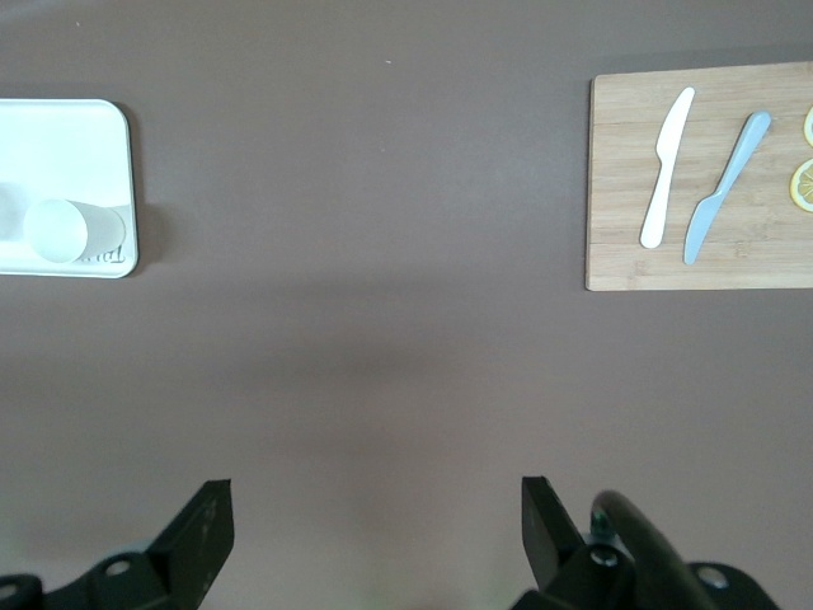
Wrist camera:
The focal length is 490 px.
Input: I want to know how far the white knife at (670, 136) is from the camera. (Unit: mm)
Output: 539 millimetres from the camera.
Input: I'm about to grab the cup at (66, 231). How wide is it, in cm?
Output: Approximately 6.7 centimetres.
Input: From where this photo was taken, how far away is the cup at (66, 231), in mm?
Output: Around 568 millimetres.
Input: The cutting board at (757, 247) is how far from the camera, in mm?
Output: I'd estimate 553 millimetres.
